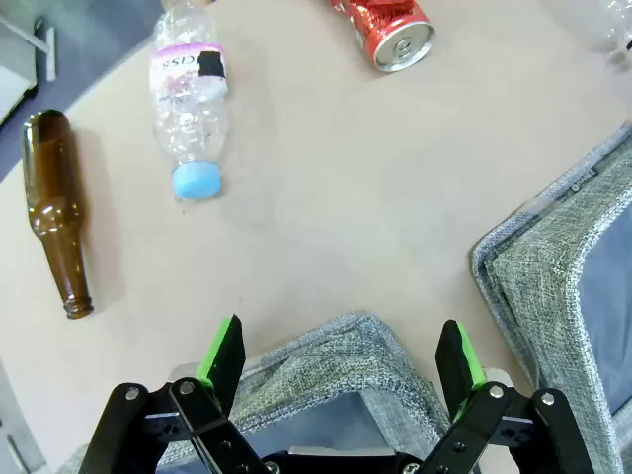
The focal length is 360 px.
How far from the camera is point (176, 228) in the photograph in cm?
26.4

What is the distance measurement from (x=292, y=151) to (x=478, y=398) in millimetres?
209

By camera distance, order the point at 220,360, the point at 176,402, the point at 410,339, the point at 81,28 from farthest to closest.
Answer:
1. the point at 81,28
2. the point at 410,339
3. the point at 220,360
4. the point at 176,402

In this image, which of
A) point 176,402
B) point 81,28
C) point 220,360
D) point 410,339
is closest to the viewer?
point 176,402

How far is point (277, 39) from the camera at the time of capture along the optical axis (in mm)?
266

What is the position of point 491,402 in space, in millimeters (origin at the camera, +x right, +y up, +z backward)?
(51, -46, -88)

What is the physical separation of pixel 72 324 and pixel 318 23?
0.346 meters

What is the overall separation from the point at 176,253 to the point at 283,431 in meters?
0.156

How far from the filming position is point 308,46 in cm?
26.1

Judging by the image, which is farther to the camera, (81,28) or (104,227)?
(81,28)

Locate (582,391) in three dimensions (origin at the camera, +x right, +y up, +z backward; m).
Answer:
(0.125, -0.070, -0.125)

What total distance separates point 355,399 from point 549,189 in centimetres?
20.6

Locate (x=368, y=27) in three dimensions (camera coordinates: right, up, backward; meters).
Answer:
(0.036, 0.146, -0.212)

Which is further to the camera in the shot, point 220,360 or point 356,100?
point 356,100

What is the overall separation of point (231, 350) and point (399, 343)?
13.9cm

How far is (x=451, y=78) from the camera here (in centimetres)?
24.2

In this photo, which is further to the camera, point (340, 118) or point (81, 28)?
point (81, 28)

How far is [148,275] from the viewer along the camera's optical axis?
0.868 ft

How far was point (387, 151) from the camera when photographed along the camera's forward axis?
0.804 feet

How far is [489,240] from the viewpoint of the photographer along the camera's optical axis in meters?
0.226

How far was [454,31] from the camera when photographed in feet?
0.801

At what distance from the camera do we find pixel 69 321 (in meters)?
0.274

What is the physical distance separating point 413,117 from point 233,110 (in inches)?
5.44
